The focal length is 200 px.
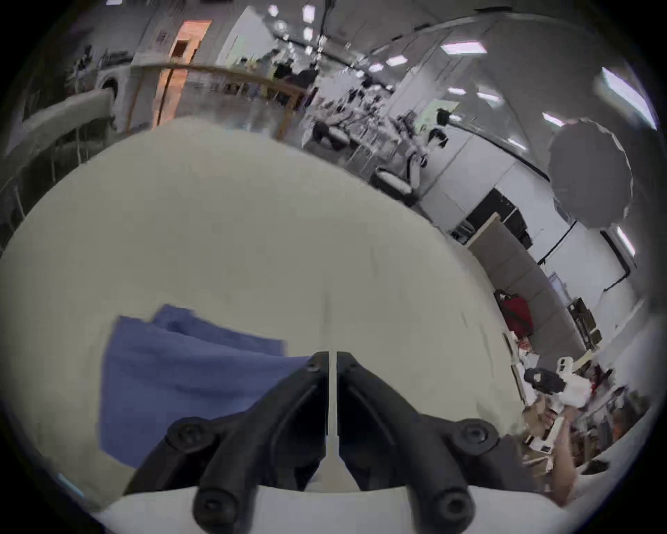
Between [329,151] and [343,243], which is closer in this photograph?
[343,243]

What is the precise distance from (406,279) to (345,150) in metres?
3.630

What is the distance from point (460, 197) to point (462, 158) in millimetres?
785

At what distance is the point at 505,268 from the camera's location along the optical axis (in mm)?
958

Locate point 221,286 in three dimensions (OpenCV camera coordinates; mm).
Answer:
(-142, 24, 224)

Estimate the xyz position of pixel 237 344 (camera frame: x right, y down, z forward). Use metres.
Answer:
(-0.107, 0.086, 0.192)

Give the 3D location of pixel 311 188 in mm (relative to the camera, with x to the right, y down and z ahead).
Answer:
(-63, -228, 537)

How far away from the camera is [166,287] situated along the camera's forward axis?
17.7 cm

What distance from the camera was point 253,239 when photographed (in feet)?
0.994

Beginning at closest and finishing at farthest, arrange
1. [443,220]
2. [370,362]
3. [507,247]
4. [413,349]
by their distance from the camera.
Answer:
1. [370,362]
2. [413,349]
3. [507,247]
4. [443,220]

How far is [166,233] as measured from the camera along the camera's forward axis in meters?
0.213

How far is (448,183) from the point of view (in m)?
2.785

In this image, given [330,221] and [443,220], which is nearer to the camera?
[330,221]

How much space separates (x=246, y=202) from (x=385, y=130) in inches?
153.42

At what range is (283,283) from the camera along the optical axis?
0.283 metres

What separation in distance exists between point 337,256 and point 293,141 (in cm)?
257.8

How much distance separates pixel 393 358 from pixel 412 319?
0.412ft

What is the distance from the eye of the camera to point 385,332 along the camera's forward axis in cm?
33.7

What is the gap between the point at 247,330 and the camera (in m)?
0.211

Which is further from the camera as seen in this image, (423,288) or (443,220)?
(443,220)

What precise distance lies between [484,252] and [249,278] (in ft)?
4.850

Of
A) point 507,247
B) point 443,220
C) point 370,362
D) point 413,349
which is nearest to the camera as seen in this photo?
point 370,362

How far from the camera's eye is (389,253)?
536 millimetres
